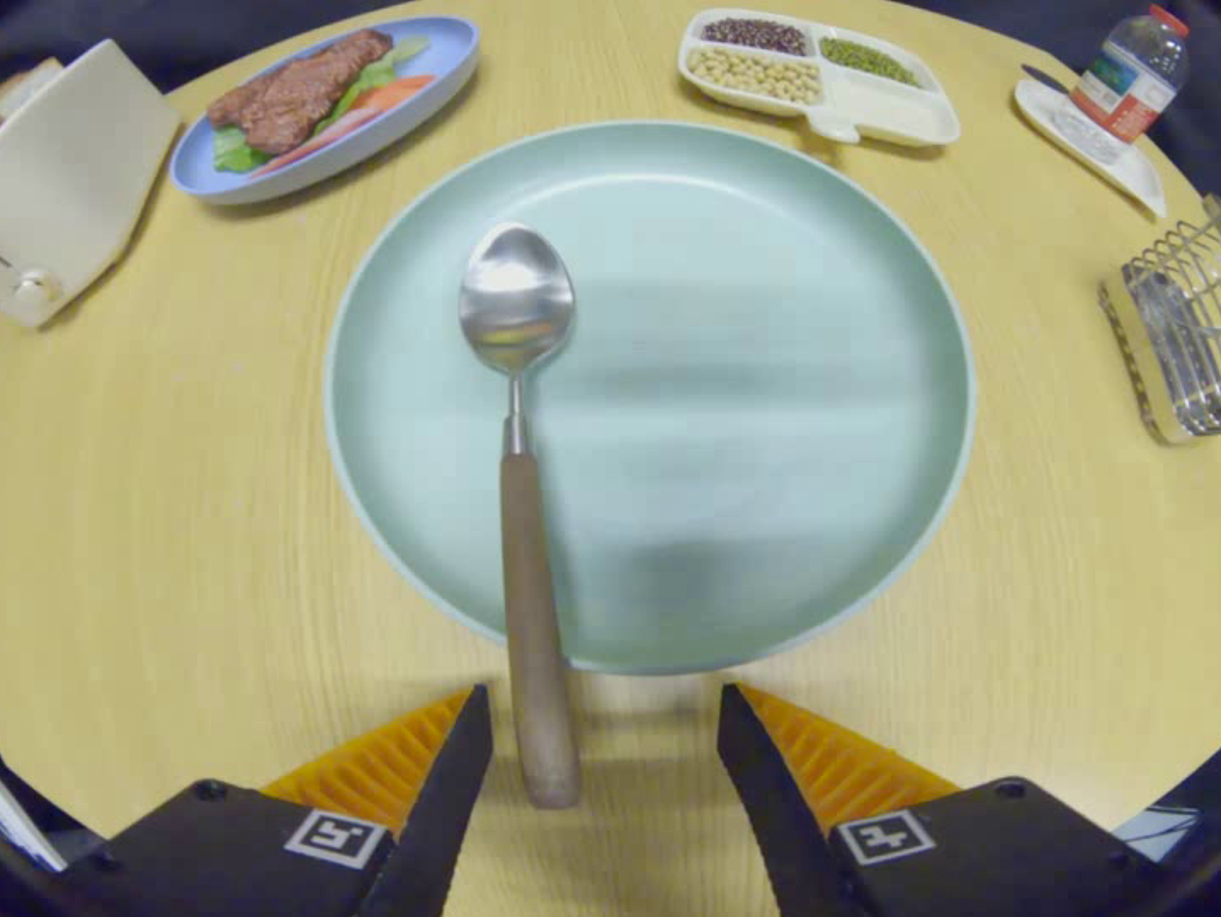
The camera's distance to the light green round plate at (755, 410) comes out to 174 millimeters.
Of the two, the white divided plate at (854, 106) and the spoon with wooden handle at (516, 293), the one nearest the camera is the spoon with wooden handle.
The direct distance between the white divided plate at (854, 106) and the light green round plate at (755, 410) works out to 216 millimeters.
